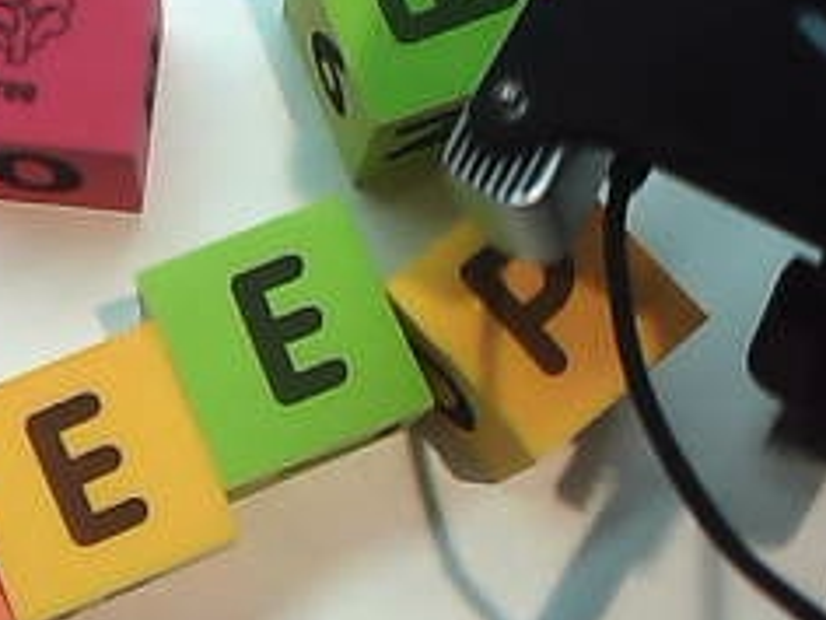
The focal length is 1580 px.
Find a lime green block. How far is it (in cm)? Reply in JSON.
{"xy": [292, 355], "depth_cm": 34.1}
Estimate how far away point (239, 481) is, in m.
0.335
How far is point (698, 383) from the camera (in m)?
0.391
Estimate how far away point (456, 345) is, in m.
0.338
